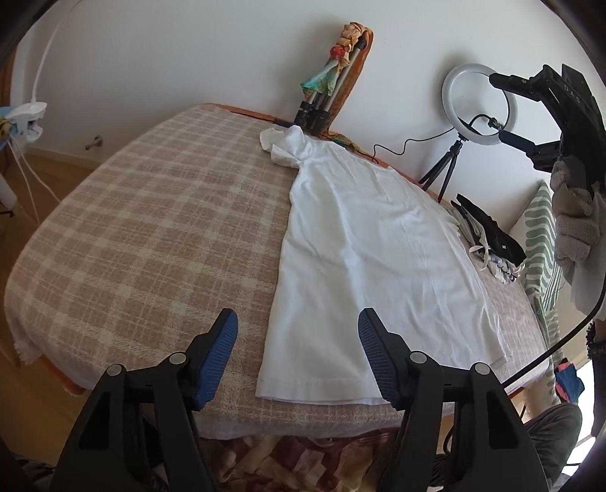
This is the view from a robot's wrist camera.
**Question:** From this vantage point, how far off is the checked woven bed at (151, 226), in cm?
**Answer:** 18.9 cm

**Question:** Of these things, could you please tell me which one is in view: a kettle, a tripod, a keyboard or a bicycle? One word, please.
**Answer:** Tripod

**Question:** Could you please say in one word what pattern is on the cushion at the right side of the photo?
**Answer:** Striped

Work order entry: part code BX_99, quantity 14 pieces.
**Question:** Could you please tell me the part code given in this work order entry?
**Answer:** The part code is BX_99.

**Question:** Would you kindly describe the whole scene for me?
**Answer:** A white garment is spread out on a large covered surface in a room with pale walls and a wooden floor. Black gripper jaws reach in from the bottom of the photo, and a ring-shaped light stands near the wall. More gripper-like equipment and some fabric items can be seen on the right.

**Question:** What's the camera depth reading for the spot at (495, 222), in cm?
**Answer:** 52.7 cm

